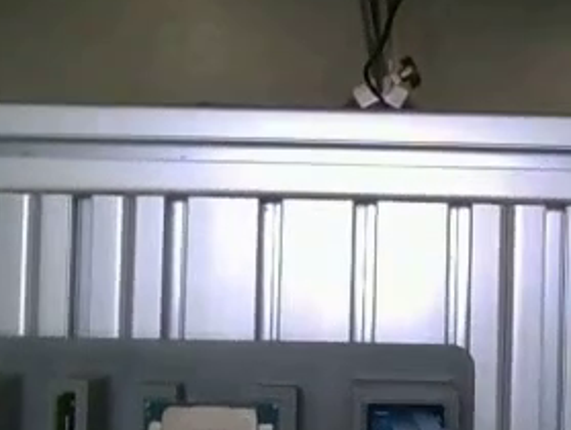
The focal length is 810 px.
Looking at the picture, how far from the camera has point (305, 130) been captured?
344 mm

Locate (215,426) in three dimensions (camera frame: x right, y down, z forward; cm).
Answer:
(-2.7, 8.3, 31.4)

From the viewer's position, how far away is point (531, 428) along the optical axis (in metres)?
0.316

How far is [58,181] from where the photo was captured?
0.353 metres

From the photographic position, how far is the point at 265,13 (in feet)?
4.038

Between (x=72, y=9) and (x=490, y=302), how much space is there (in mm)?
1069

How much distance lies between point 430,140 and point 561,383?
0.378 ft

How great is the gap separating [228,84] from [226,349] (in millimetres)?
926

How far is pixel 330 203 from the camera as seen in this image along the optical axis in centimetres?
33.9

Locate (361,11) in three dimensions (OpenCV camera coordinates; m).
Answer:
(0.115, -0.298, 1.214)

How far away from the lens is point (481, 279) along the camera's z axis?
0.327m

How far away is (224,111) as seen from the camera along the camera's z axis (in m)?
0.349

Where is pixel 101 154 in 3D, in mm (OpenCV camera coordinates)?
(-76, -25, 357)

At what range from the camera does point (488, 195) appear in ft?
1.083

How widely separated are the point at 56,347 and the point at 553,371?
0.672 feet

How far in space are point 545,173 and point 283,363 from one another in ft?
0.441

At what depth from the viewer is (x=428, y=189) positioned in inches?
13.14
